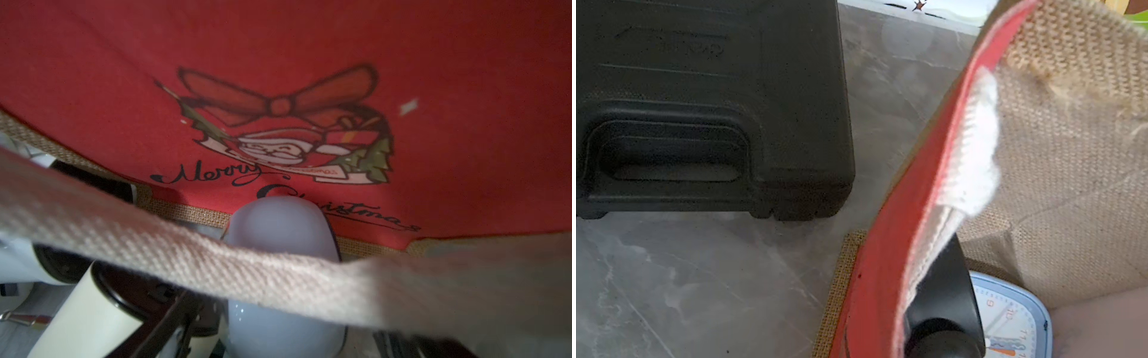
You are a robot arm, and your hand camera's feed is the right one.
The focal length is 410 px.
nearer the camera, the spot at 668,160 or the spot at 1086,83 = the spot at 1086,83
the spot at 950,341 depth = 0.200 meters
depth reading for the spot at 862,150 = 0.368 meters
